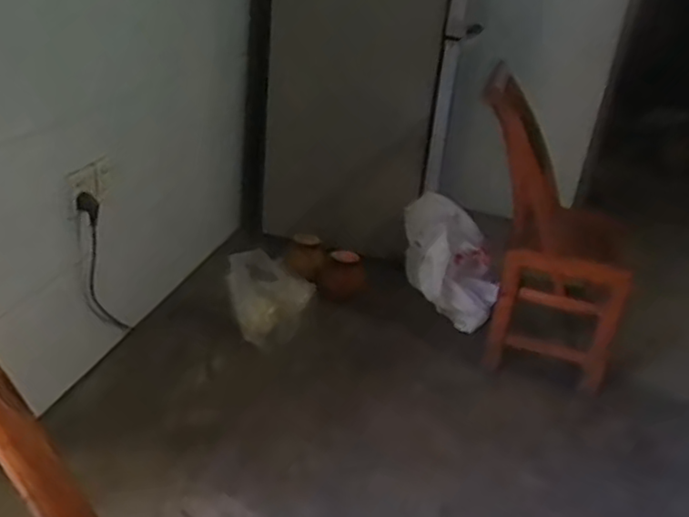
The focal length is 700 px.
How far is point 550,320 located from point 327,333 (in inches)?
20.96

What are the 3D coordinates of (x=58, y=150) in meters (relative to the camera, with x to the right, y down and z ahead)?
(-0.701, -0.264, 1.710)

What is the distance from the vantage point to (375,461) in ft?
4.697

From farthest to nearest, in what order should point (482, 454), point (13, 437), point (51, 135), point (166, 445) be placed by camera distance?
point (51, 135) > point (482, 454) > point (166, 445) > point (13, 437)

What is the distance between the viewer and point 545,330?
1627 millimetres

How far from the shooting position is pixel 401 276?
2080mm

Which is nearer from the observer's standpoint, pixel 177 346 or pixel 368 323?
pixel 177 346

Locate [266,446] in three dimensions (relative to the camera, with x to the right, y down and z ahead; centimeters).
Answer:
(-15.0, 35.9, 133.2)

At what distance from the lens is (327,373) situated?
5.660 feet

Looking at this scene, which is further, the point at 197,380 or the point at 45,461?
the point at 197,380

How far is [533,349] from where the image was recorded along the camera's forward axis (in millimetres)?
1648

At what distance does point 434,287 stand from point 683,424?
25.85 inches

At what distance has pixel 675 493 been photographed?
140.7 cm

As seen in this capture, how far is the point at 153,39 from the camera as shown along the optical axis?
5.724 ft

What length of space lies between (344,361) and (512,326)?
0.417 metres

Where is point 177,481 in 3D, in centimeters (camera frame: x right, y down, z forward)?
(-31.0, 41.3, 128.9)

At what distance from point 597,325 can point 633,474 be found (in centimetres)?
34.8

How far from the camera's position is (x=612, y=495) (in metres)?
1.385

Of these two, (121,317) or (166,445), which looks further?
(121,317)

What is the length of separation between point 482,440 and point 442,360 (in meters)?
0.271

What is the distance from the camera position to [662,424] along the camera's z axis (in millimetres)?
1571

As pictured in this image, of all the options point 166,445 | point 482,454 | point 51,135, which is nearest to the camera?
point 166,445

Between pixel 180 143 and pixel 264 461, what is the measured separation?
863 mm
